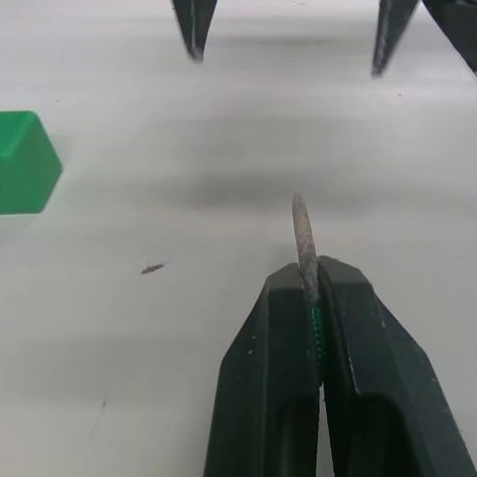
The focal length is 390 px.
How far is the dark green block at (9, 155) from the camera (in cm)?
14.8
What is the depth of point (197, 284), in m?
0.129
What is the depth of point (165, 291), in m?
0.127
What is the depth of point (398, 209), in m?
0.154
